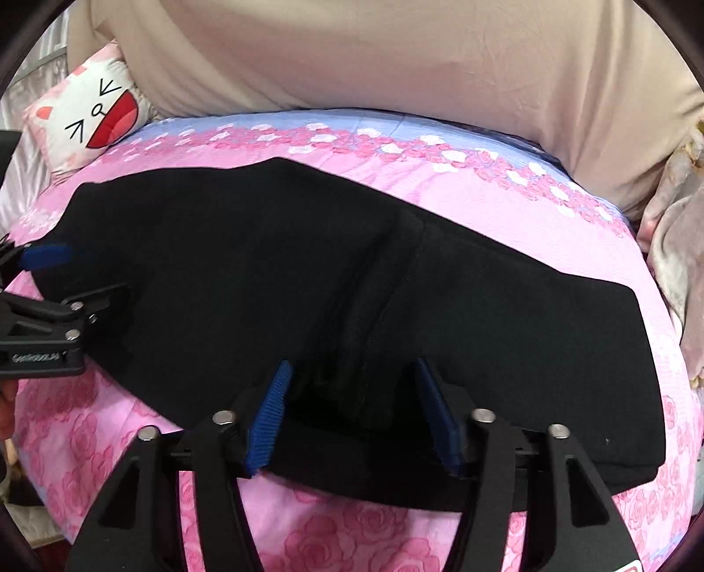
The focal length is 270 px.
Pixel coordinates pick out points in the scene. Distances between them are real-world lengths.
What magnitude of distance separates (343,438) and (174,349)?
0.337 feet

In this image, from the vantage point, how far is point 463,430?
0.232 feet

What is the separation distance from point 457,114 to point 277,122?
1.063 ft

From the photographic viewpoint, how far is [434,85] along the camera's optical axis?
0.315 m

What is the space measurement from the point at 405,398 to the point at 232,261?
0.132m

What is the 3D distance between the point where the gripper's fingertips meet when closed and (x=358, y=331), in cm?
2.0

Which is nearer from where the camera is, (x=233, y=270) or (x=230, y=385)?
(x=230, y=385)

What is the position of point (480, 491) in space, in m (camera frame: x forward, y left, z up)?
(0.045, -0.029, -0.045)

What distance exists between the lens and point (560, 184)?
1.112 ft

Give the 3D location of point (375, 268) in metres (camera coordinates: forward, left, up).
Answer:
(0.158, -0.013, 0.016)

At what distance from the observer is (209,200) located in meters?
0.199

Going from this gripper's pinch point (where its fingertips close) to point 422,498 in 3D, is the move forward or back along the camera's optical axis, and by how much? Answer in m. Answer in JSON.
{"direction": "back", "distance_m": 0.037}

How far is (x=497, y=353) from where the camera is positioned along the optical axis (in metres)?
0.131

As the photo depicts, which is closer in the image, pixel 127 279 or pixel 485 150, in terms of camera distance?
pixel 127 279

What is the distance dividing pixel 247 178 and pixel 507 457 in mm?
262

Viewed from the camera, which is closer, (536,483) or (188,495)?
(536,483)

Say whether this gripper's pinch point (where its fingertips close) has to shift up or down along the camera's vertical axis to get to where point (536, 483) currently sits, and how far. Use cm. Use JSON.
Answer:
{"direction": "down", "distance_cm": 1.9}

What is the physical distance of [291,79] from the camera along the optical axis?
1.186 feet

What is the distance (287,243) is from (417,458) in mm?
147

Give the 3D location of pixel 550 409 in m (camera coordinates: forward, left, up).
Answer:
(0.112, -0.109, -0.063)

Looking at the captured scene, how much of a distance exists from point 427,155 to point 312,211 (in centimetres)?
23.1

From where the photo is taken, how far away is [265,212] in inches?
7.50

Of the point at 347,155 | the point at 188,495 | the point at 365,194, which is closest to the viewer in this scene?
the point at 188,495

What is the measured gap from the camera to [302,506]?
0.299ft

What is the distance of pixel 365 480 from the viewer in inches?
3.86

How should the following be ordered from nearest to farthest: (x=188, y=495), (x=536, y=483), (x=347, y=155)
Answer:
(x=536, y=483) → (x=188, y=495) → (x=347, y=155)

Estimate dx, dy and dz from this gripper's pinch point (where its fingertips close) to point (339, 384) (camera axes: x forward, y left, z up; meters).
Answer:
(-0.008, 0.008, -0.004)
